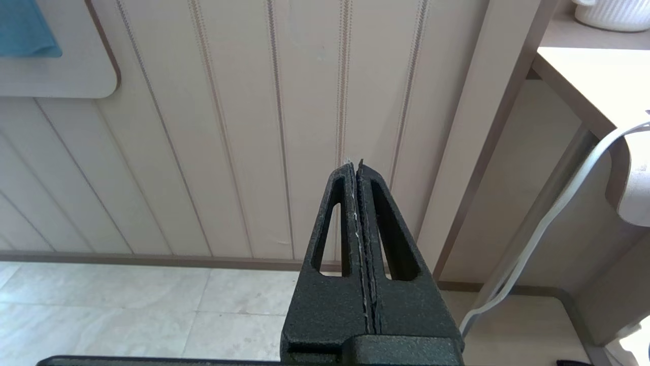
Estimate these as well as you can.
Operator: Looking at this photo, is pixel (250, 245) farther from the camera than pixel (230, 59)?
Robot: Yes.
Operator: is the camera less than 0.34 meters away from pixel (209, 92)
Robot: No.
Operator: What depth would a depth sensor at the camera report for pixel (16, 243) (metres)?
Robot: About 0.889 meters.
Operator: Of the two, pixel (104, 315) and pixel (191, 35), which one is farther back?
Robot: Pixel (104, 315).
